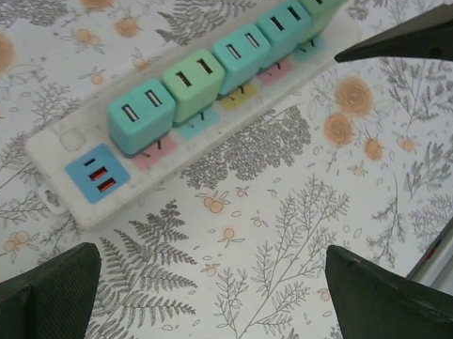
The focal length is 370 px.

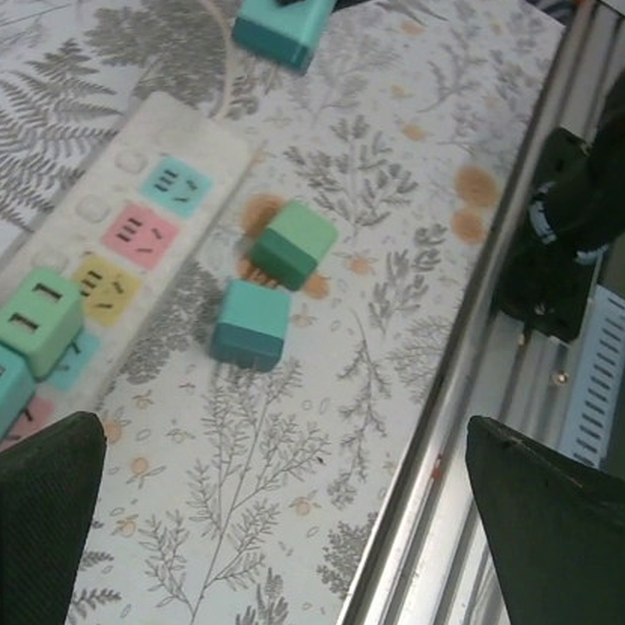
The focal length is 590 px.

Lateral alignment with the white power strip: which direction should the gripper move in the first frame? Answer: left
